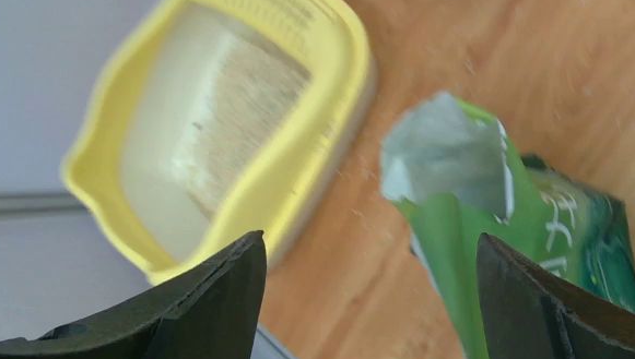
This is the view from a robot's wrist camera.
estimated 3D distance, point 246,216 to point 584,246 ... 29.5 centimetres
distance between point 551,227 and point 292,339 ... 41.7 centimetres
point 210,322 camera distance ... 9.9 centimetres
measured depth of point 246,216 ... 46.0 centimetres
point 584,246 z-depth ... 28.3 centimetres
